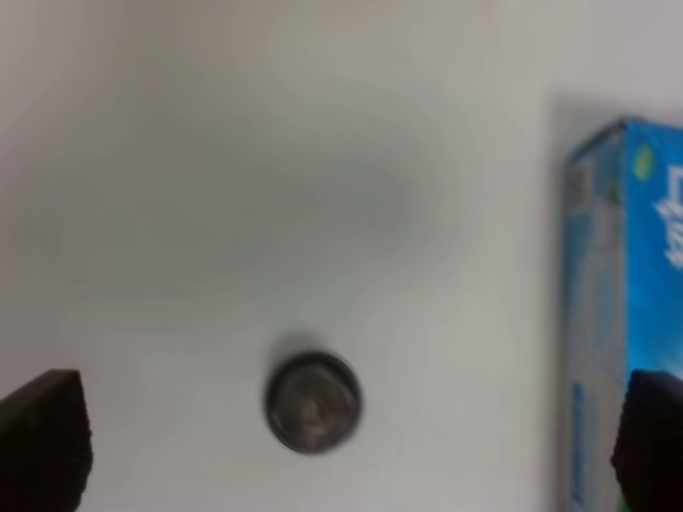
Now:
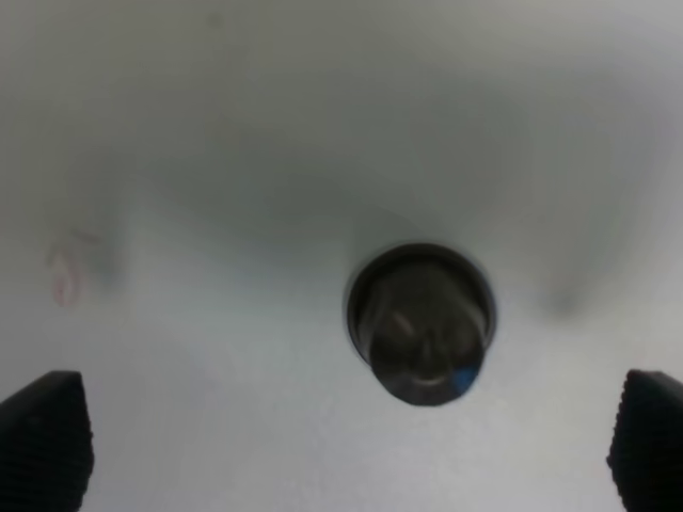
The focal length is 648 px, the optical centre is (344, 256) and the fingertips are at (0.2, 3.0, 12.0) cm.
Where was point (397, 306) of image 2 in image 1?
[295, 386]
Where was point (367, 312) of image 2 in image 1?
[278, 397]
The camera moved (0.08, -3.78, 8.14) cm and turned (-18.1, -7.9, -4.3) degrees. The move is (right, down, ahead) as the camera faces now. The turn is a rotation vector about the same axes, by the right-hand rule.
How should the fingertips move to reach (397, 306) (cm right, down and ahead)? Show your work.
In image 1: (295, 386)
Lens distortion: small
With the camera's turn undone = (295, 386) rotated by (18.1, 7.9, 4.3) degrees = (383, 178)
Shift in y = 178 - 306 = -128 px
Pixels from centre = 178 - 256 = -78 px
Depth = (focal length * move down - pixels from centre * move ahead) / shift = (648 * (-3.78) - (-78) * 8.14) / (-128) = (-2449.44 - (-634.92)) / (-128) = -1814.52 / (-128) = 14.2 cm
Right of the camera = (x - centre x) * depth / focal length = (397 - 344) * 14.2 / 648 = 1.2 cm
Down from the camera = (y - centre y) * depth / focal length = (306 - 256) * 14.2 / 648 = 1.1 cm
Offset = (right, down, depth) - fingertips = (1.2, 1.1, 14.2) - (0.2, 3.0, 12.0) = (1.0, -1.9, 2.2) cm
Is that point where the fingertips would close? no
